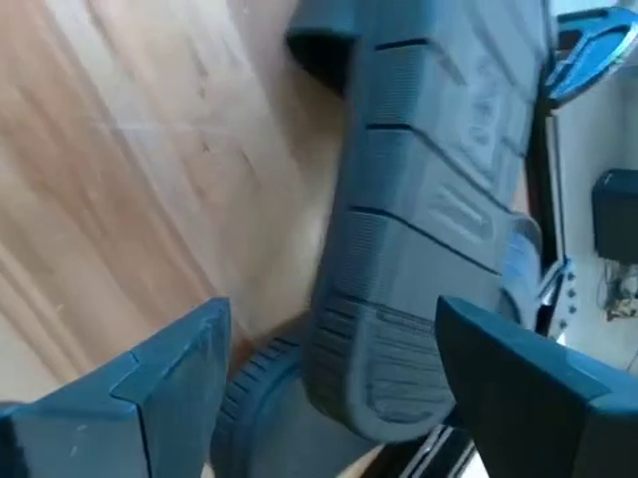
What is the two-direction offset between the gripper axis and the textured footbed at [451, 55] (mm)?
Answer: 38 mm to the right, 63 mm up
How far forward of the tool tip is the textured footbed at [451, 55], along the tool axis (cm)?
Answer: 5.1 cm
